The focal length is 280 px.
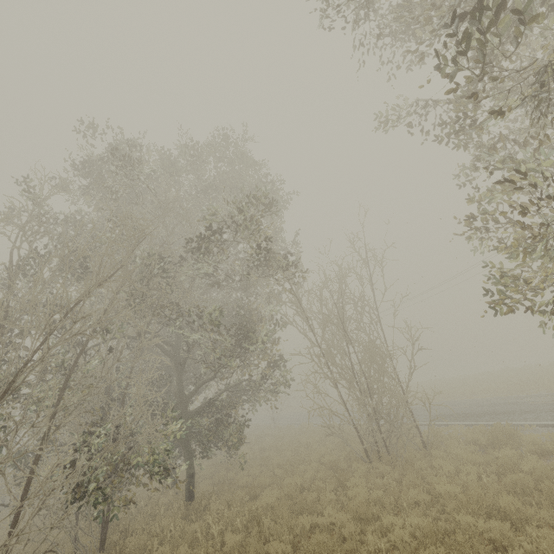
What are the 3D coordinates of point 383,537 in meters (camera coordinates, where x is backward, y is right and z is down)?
(-6.86, 2.63, 6.46)

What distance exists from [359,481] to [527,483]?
461cm

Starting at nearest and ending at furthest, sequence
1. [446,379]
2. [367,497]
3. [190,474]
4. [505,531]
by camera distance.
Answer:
[505,531]
[367,497]
[190,474]
[446,379]

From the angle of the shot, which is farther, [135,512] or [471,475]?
[135,512]

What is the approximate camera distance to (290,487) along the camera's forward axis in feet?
33.3

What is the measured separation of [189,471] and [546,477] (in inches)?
461

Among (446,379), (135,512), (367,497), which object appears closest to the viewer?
(367,497)

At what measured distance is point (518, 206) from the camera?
5781 millimetres

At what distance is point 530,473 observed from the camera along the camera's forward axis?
25.6 feet

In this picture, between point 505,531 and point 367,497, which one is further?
point 367,497

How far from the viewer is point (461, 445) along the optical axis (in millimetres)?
10906

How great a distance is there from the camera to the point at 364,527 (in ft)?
22.6

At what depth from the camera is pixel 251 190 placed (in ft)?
52.0

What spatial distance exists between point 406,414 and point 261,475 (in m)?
7.41

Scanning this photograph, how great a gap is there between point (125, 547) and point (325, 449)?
9.44 m

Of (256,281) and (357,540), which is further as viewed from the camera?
(256,281)

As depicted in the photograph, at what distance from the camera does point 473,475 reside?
8.16 meters

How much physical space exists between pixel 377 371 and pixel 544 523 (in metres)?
6.78

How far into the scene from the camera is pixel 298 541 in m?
7.65

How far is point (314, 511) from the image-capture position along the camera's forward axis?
8750 millimetres
